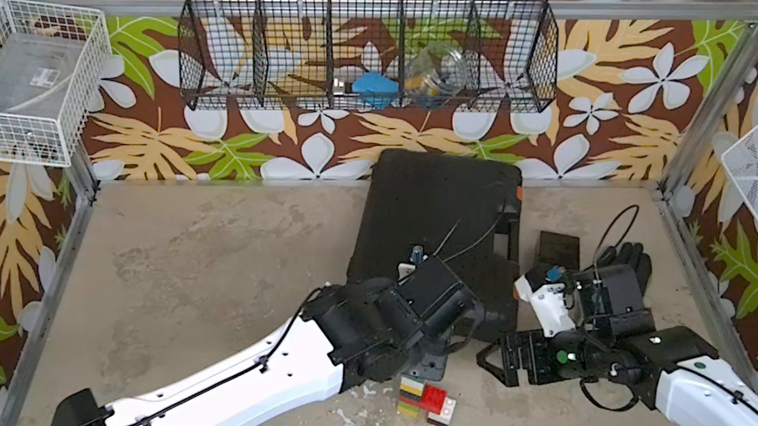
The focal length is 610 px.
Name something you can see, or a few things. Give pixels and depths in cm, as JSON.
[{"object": "white wire basket", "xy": [11, 78], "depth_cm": 86.9}, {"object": "blue object in basket", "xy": [372, 86], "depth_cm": 95.9}, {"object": "black wire basket", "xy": [296, 41], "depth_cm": 97.5}]
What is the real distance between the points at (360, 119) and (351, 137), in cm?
4.9
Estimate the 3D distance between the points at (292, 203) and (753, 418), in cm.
85.3
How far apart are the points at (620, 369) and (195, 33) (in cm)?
77.2
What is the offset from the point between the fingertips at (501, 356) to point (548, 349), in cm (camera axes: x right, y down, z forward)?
3.2, -2.6, -10.0
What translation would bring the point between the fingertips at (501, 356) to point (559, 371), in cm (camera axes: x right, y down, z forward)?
4.3, -0.1, -10.7
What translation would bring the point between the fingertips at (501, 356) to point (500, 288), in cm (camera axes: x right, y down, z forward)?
3.2, -8.4, 13.7
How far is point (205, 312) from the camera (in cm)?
104.8
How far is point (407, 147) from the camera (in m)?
1.191
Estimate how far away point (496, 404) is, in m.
0.940
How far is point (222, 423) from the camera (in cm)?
45.2
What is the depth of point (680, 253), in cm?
115.9
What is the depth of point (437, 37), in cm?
97.4
